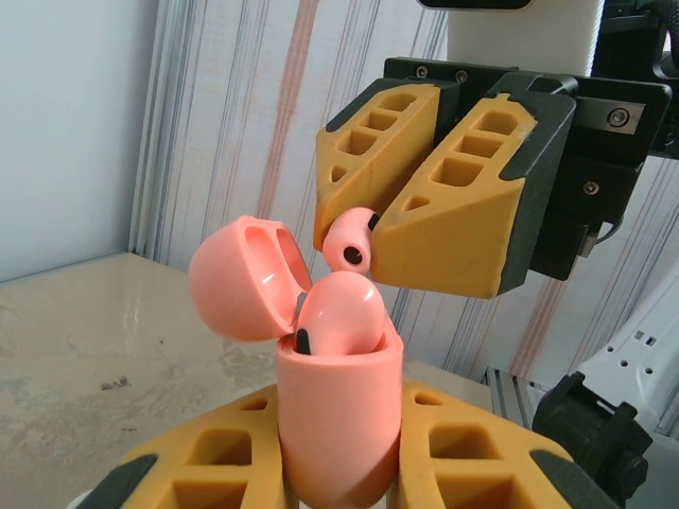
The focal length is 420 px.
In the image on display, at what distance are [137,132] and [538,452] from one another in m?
0.946

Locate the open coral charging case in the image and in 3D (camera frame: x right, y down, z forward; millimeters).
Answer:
[340, 414], at (1, 23, 60)

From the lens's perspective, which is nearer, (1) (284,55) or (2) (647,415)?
(2) (647,415)

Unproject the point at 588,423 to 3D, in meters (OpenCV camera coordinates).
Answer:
(0.223, 0.152, 0.361)

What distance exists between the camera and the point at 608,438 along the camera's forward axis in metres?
0.349

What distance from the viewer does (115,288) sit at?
2.154ft

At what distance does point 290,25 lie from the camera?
71.4 centimetres

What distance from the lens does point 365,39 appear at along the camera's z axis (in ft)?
2.250

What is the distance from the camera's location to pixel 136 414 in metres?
0.422

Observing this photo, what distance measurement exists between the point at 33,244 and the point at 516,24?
82.5cm

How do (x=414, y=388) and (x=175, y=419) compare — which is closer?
(x=414, y=388)

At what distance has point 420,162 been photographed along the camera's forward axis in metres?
0.136

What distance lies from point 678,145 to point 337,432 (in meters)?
0.249

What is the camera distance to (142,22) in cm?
77.5

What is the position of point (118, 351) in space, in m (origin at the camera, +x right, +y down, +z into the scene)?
(-0.270, 0.124, 0.511)

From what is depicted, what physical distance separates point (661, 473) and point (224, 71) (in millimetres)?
933

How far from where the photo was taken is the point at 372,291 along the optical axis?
0.069m

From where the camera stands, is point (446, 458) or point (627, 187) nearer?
point (446, 458)
